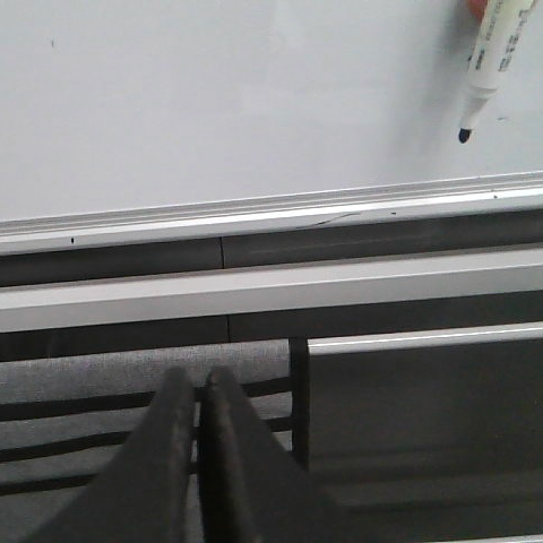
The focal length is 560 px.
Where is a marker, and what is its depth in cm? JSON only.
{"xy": [489, 72], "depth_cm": 22.0}
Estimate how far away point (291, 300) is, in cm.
31.5
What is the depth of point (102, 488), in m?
0.071
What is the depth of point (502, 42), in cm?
21.3
